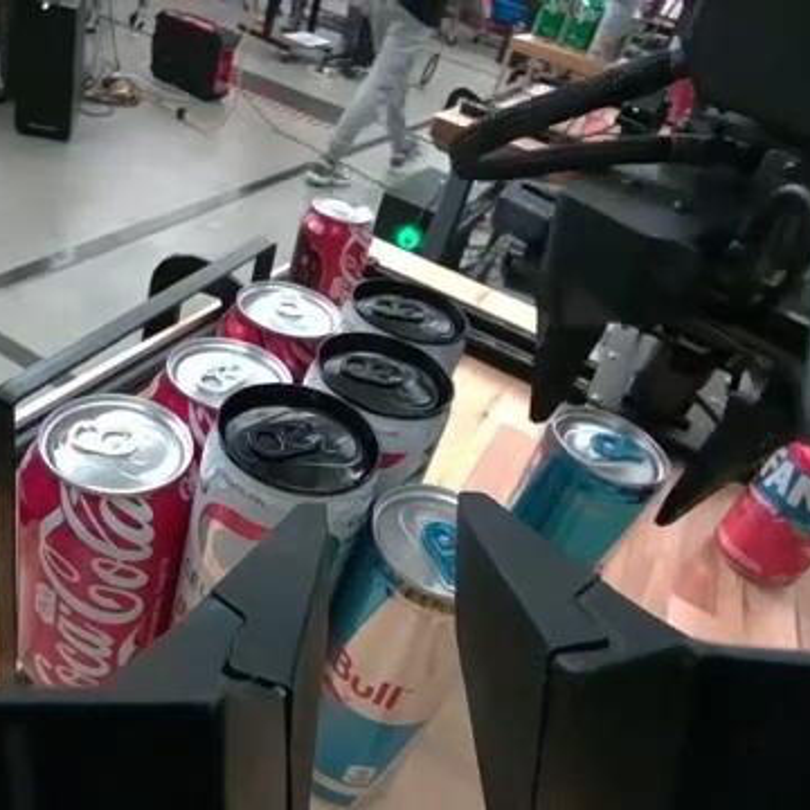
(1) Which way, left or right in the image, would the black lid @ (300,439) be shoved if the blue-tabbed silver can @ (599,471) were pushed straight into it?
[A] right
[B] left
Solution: B
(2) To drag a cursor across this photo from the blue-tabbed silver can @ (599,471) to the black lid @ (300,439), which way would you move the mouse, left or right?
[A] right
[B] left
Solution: B
